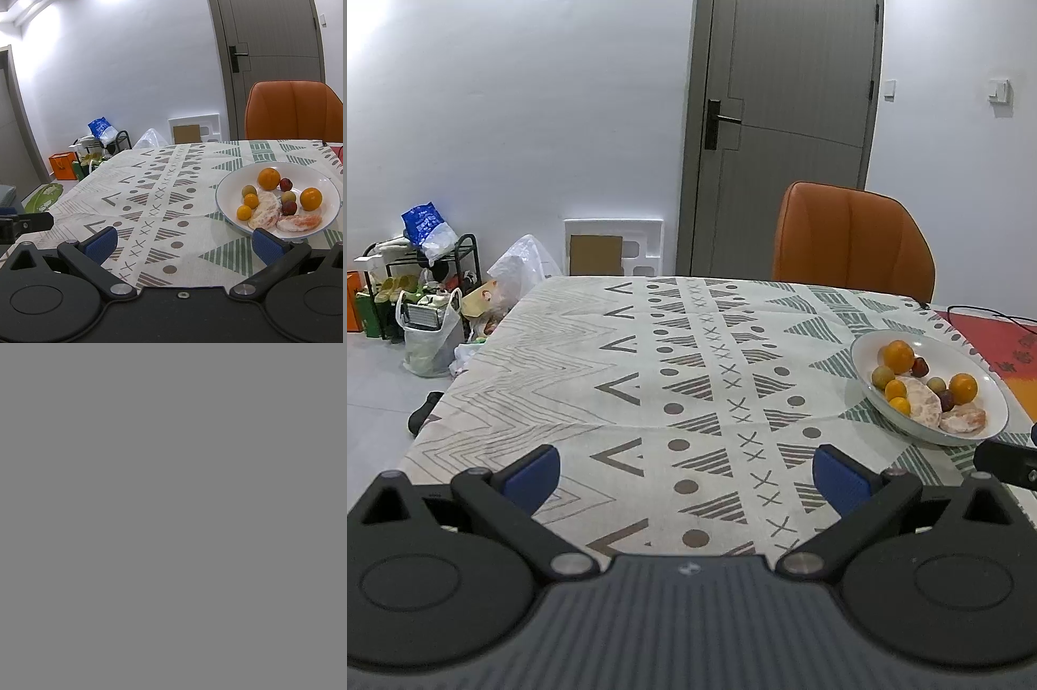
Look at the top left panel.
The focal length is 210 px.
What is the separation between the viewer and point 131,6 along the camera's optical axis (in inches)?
57.49

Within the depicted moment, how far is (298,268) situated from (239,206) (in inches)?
10.98

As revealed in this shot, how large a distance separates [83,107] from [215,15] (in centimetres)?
161.7

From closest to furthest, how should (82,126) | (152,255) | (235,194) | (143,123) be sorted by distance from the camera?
(152,255) < (235,194) < (143,123) < (82,126)

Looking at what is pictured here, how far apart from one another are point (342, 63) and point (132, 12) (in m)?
1.77

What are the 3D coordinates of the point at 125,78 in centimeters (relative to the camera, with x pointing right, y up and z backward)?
(-44.2, 88.6, -183.5)

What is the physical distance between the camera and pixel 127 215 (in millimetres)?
393

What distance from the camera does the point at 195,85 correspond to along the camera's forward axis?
1691 mm

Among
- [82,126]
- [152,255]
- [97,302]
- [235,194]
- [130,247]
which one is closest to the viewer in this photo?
[97,302]

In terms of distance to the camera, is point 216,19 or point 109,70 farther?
point 109,70

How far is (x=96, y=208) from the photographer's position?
1.405 feet

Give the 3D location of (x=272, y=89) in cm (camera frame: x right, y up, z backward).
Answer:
(40.5, 33.9, -73.5)

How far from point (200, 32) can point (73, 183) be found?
7.117 feet

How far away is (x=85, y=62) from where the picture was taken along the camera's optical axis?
1850 millimetres

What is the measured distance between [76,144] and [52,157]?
2.157 ft

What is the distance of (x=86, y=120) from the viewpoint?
218.4 cm

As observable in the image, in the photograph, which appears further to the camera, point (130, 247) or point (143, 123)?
point (143, 123)

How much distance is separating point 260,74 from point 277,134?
1012mm

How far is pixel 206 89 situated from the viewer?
167.5cm

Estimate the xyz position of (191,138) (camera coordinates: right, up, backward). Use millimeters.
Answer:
(177, 298, -1862)

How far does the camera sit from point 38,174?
2543mm

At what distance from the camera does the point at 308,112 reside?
710 mm

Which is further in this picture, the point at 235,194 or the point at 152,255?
the point at 235,194
